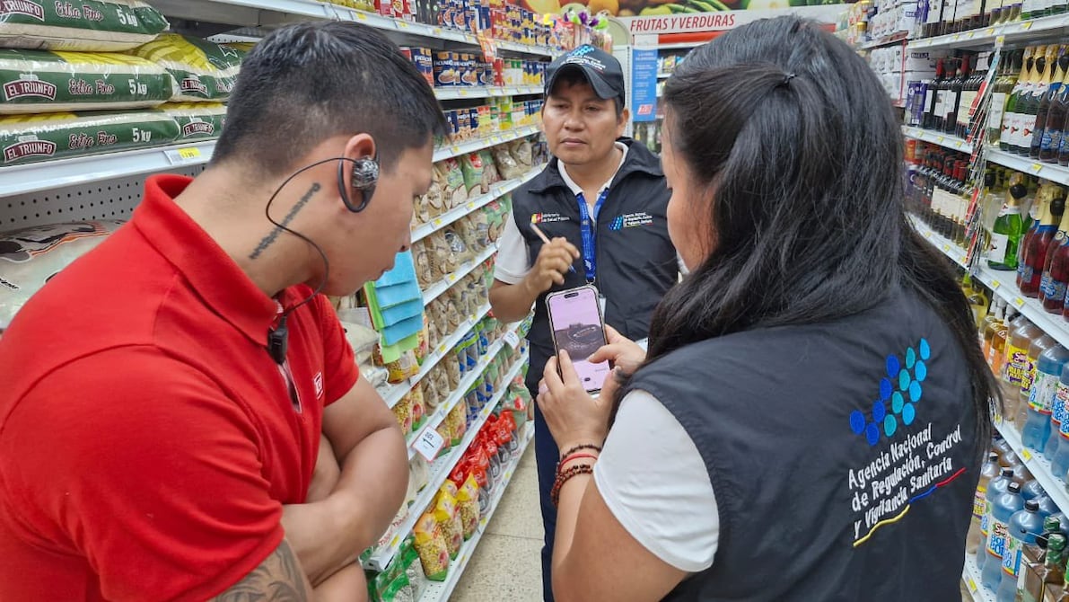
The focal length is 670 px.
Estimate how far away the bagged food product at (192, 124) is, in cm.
155.7
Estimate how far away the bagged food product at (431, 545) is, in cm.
281.4
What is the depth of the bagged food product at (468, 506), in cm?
316.8
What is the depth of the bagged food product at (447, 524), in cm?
298.2
